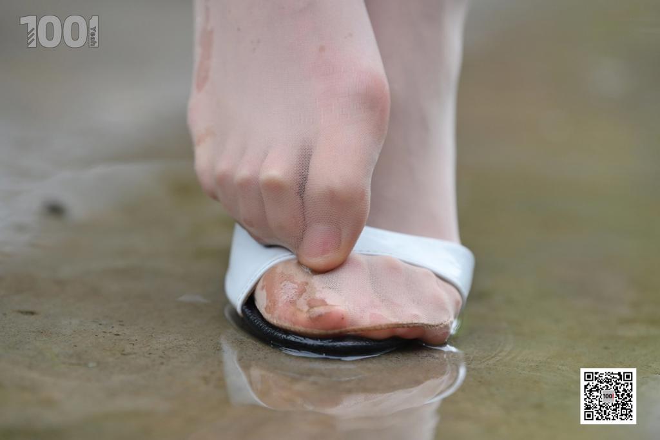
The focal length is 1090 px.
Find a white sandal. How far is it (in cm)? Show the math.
Position in the image: (367, 243)
Endpoints: (228, 297), (474, 265)
Size in the image = √((474 - 228)² + (297 - 265)²) = 248 px
True size ≈ 9.8 cm
Depth = focal length · true size / size in the image = 1090 · 9.8 / 248 = 43.1 cm
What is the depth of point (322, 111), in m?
0.405
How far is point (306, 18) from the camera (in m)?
0.416
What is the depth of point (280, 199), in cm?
40.7
